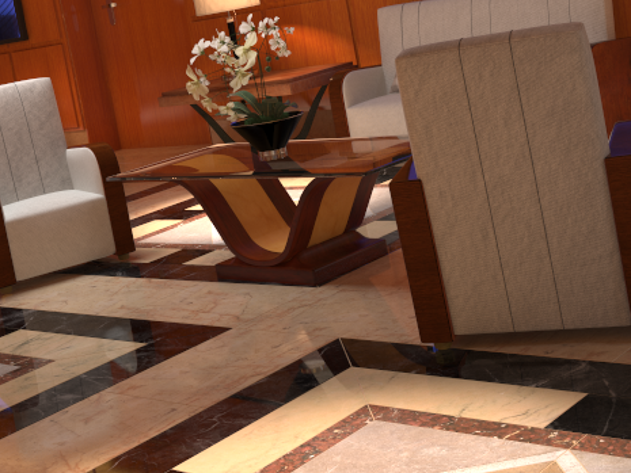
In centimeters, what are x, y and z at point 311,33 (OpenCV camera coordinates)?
(-2, -145, 855)

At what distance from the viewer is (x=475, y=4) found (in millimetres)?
7349

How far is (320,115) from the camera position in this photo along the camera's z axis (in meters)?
8.77

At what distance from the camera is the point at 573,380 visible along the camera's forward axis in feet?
11.4

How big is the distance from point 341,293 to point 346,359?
2.66 ft

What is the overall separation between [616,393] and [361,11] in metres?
5.30

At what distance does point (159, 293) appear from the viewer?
5.22 m

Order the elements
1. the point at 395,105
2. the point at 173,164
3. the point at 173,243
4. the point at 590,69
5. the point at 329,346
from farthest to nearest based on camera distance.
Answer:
1. the point at 395,105
2. the point at 173,243
3. the point at 173,164
4. the point at 329,346
5. the point at 590,69

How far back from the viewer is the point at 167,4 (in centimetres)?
990

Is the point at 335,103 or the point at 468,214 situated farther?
the point at 335,103

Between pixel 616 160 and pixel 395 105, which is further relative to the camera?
pixel 395 105

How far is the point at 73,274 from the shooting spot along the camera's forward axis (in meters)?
5.90

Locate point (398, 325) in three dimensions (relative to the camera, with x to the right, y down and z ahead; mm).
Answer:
(278, 301, 4210)

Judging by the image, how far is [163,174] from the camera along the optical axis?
17.2ft

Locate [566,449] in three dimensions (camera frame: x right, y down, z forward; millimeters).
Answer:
(596, 504, 3032)

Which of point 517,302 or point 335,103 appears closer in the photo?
point 517,302

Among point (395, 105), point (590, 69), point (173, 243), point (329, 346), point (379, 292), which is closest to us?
point (590, 69)

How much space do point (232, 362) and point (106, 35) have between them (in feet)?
22.7

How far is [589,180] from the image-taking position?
3.52 meters

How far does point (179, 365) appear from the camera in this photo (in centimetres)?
417

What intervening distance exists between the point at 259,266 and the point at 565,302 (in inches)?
67.9

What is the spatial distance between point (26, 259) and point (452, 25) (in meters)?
3.18

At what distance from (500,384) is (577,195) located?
581 millimetres
